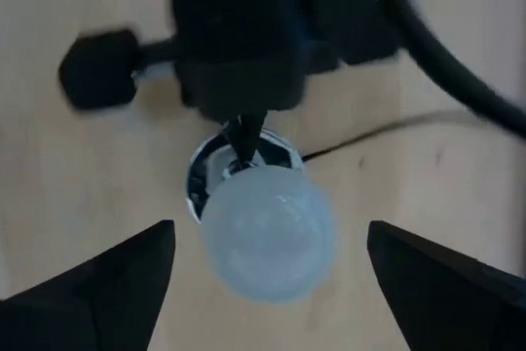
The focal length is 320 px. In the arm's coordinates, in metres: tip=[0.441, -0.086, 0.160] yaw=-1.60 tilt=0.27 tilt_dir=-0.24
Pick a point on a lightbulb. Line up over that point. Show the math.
Lightbulb: at (268, 232)
Where the gripper would land: (264, 219)
Offset right in the image ≈ 0.002 m
Offset up in the image ≈ -0.005 m
Image right, in the arm's axes = (cos(yaw), sin(yaw)) = (cos(-1.60), sin(-1.60)) = (-0.029, -1.000)
Image up, in the arm's axes = (-sin(yaw), cos(yaw)) = (1.000, -0.029)
Move = offset right · image right + offset up · image up = 0.002 · (-0.029, -1.000) + (-0.005) · (1.000, -0.029) = (-0.005, -0.002) m
Target = tip + move = (0.441, -0.086) + (-0.005, -0.002) = (0.436, -0.088) m
Length of the move = √((-0.005)² + (-0.002)²) = 0.005 m
Lined up before the move (within 0.02 m)? 0.005 < 0.02, so yes
